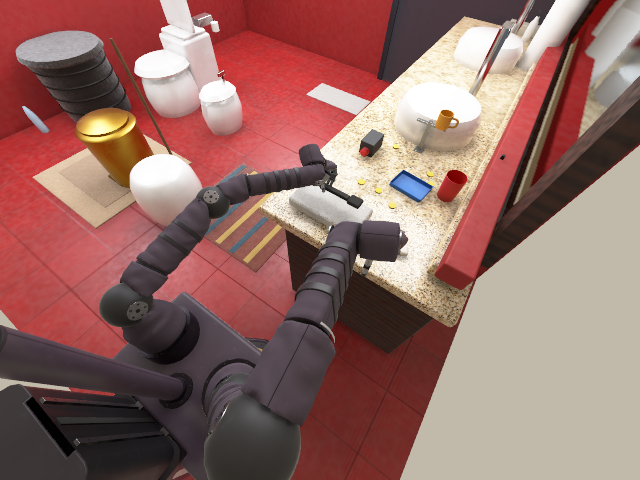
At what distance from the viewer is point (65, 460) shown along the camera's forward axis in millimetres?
411

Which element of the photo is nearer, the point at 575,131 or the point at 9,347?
the point at 9,347

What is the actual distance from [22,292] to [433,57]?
358.3 cm

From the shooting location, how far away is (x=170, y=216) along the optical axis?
2.100 metres

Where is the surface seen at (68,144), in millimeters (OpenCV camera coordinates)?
(-2594, -985, 2770)

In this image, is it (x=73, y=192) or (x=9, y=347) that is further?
(x=73, y=192)

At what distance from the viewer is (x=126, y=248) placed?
2121 mm

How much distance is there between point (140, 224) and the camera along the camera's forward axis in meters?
2.253

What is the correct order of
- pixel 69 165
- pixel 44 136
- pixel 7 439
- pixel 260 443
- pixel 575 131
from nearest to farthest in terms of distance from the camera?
pixel 260 443 < pixel 7 439 < pixel 575 131 < pixel 69 165 < pixel 44 136

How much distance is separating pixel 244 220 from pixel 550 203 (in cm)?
199.4

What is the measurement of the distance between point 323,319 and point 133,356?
29.64 inches

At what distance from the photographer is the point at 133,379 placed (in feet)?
1.722

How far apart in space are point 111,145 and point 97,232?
2.329 ft

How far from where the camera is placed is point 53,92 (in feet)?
8.683

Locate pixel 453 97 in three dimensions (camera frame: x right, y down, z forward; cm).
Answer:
(77.2, -82.4, 155.3)

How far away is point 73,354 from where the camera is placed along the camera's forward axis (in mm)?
393

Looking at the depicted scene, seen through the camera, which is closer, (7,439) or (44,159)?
(7,439)

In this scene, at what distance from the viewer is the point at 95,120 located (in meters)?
2.038

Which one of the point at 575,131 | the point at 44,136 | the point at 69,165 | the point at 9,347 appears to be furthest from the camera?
the point at 44,136

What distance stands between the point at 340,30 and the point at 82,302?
4.243 m

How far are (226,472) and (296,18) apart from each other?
5.040m

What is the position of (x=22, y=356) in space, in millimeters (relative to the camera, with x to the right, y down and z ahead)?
(-355, 139, 321)

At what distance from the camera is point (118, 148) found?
83.35 inches
